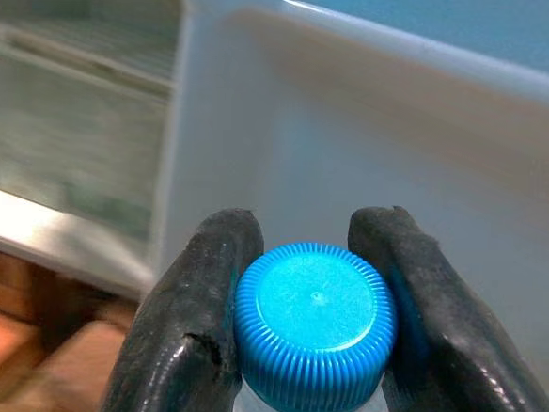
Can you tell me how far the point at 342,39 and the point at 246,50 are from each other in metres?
0.064

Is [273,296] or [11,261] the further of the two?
[11,261]

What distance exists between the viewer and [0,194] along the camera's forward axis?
1.927 feet

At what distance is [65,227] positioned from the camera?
0.565 meters

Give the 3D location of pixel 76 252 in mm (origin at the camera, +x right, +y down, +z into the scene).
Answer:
(-280, 66, 529)

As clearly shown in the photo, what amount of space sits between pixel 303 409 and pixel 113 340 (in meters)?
0.498

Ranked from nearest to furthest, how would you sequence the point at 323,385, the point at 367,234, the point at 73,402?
the point at 323,385 < the point at 367,234 < the point at 73,402

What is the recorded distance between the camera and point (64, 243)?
538 millimetres

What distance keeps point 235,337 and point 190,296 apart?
0.039ft

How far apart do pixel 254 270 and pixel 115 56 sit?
0.513 meters

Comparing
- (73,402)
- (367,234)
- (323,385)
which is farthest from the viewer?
(73,402)

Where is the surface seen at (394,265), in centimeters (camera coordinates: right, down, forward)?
(2.2, 1.1, 7.1)

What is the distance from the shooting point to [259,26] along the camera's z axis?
0.192 metres

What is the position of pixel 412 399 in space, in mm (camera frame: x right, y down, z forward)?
(23, 32, 63)

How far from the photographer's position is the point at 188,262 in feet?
0.223

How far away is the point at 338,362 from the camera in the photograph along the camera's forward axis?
0.062 meters

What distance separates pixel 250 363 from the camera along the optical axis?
65mm

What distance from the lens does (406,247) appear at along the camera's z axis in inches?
2.83

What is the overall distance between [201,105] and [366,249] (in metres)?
0.167

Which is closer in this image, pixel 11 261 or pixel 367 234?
pixel 367 234

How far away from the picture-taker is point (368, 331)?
0.213ft

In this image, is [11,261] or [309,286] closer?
[309,286]

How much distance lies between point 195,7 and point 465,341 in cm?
20.0
